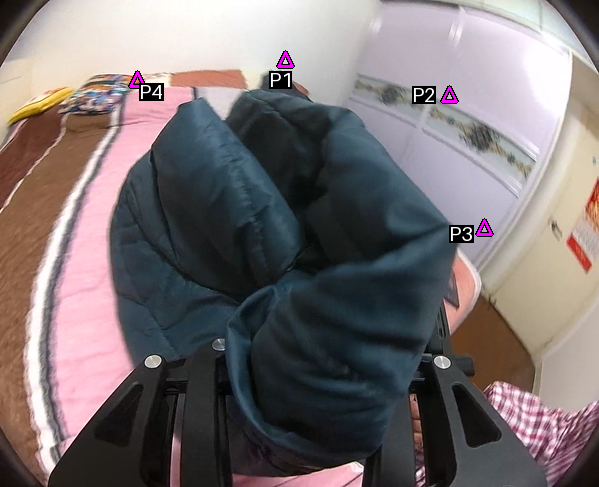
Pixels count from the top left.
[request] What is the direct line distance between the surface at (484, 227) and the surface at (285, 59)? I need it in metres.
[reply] 1.748
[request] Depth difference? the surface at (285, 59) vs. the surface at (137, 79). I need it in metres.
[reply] 0.489
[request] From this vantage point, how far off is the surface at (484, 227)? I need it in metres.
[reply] 1.002
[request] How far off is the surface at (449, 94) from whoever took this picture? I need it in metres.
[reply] 0.992
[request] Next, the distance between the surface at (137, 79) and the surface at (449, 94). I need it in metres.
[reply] 1.886
